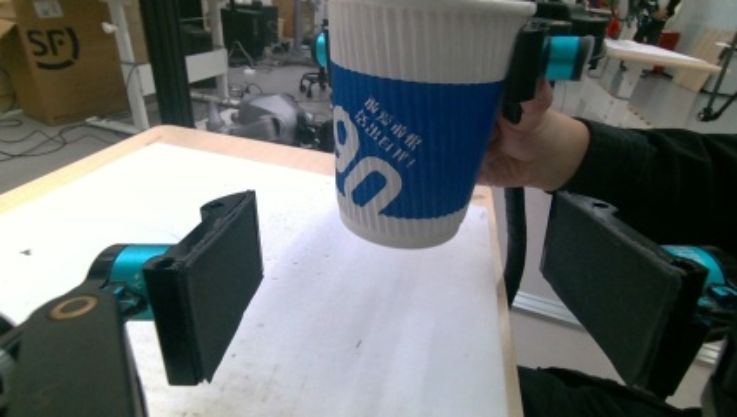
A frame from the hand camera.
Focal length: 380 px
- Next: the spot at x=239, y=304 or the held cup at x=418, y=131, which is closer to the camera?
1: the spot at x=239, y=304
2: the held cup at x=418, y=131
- 1: the spot at x=239, y=304
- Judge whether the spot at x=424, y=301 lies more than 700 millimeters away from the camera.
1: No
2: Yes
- 1: No
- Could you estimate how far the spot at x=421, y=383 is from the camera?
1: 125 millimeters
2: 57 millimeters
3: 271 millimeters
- 3: 271 millimeters
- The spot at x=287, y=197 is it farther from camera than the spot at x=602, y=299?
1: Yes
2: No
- 1: Yes
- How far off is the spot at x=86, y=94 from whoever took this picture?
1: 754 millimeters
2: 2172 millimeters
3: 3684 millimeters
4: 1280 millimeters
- 2: 2172 millimeters
